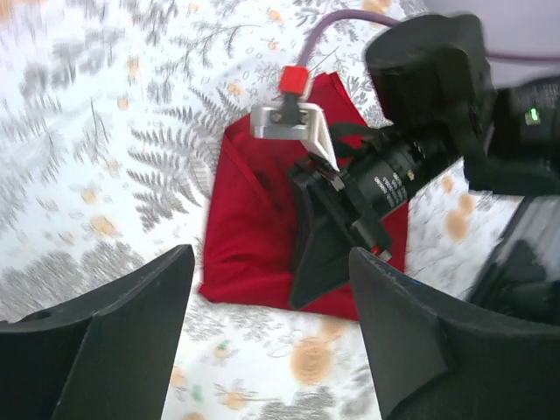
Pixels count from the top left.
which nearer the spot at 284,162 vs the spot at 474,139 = spot at 474,139
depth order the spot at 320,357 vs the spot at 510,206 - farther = spot at 510,206
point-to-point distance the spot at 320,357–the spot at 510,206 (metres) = 0.374
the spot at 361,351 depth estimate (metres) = 0.344
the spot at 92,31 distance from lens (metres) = 0.304
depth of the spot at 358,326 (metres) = 0.349
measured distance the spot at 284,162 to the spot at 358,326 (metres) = 0.185
